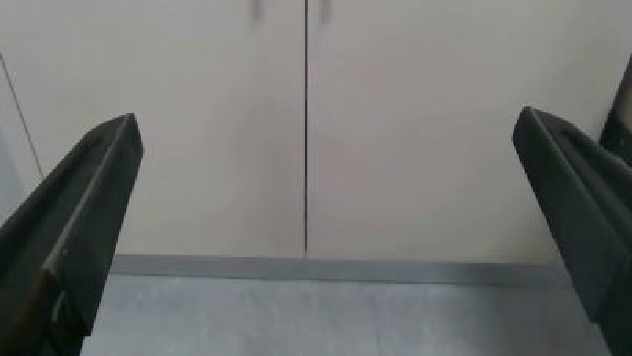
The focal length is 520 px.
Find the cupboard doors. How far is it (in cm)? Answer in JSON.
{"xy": [422, 49], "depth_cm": 63.7}
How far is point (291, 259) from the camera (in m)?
0.869
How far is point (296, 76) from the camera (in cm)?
66.8
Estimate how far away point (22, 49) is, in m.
0.663
